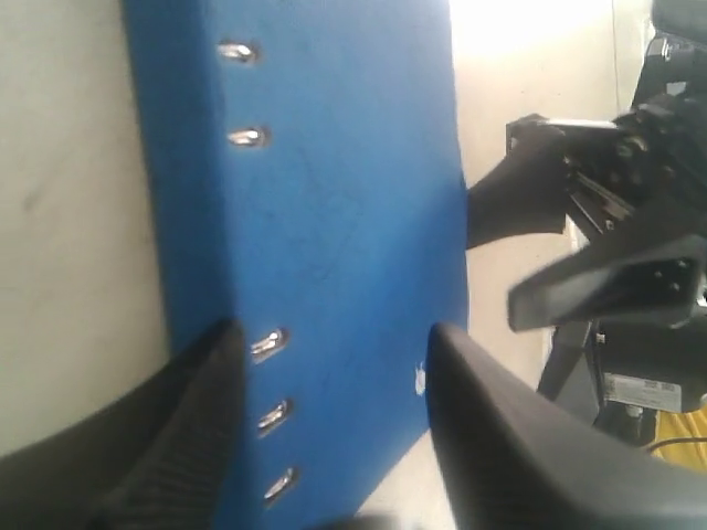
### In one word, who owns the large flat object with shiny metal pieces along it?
Unknown

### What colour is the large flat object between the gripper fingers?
Blue

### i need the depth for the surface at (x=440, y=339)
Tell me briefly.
Roughly 11.5 centimetres from the viewpoint.

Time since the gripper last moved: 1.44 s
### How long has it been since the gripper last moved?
1.44 s

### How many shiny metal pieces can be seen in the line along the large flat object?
There are five shiny metal pieces.

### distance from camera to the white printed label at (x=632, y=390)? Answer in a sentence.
It's about 49.2 centimetres away.

